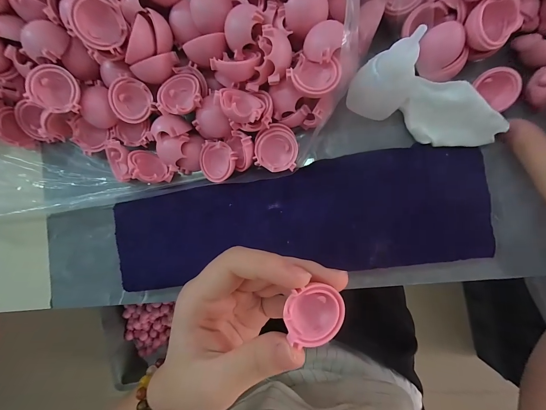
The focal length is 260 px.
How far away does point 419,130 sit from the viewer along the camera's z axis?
182mm

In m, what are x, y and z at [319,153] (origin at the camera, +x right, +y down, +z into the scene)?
(0.036, -0.040, 0.198)

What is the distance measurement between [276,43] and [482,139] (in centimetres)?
15.4

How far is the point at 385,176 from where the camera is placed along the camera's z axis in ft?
0.616

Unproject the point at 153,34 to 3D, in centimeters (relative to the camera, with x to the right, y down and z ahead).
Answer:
(-7.8, -11.0, 16.5)

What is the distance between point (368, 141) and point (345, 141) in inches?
0.67

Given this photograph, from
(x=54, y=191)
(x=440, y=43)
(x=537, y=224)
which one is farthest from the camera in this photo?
(x=54, y=191)

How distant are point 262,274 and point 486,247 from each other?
174 mm

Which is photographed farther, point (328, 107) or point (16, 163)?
point (16, 163)

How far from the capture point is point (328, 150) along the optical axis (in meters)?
0.197

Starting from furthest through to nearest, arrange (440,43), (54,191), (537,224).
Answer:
(54,191), (537,224), (440,43)

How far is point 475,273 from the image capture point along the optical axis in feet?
0.603

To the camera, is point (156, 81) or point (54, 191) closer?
point (156, 81)

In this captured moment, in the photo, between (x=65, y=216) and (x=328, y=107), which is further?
(x=65, y=216)

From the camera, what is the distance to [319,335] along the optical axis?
12.3 cm

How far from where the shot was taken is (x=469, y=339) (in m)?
0.879

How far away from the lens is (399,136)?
193 millimetres

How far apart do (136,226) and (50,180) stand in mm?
85

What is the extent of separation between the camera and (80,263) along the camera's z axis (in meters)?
0.209

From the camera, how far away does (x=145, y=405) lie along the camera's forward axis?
0.622ft

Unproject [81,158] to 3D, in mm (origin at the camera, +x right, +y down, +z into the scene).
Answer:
(-156, -38, 209)

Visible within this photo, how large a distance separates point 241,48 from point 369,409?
29.2cm

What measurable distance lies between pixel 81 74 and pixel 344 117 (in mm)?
196
